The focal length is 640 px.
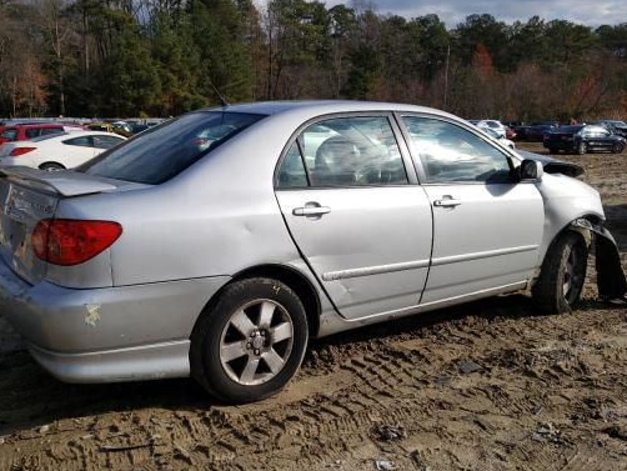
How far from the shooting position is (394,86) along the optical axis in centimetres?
7811

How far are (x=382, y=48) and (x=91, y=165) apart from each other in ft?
258

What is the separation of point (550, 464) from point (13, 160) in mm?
13639

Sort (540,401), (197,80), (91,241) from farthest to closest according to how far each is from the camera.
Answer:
(197,80), (540,401), (91,241)

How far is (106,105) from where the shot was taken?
5725 cm

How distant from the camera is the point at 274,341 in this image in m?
3.38

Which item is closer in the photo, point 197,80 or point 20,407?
point 20,407

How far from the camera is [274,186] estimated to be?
3.38 m

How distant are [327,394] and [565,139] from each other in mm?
30138

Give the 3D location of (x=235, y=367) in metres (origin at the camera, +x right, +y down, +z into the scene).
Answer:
(-0.41, 0.70, 3.32)

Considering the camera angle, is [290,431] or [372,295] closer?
[290,431]

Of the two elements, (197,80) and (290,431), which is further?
(197,80)

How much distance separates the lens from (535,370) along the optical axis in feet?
13.1

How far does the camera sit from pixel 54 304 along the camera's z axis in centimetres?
283

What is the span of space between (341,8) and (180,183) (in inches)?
3193

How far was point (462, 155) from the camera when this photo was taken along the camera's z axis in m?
4.39

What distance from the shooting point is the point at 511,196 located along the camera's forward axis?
178 inches

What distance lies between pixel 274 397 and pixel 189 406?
467 millimetres

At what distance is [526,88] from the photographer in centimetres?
7037

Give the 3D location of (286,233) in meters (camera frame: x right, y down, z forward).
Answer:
(-0.14, -0.01, 3.34)

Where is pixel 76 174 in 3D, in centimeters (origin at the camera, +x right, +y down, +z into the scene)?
(-138, -36, 369)

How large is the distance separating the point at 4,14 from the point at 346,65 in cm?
3477

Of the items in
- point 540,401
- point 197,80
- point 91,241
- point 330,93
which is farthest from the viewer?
point 330,93
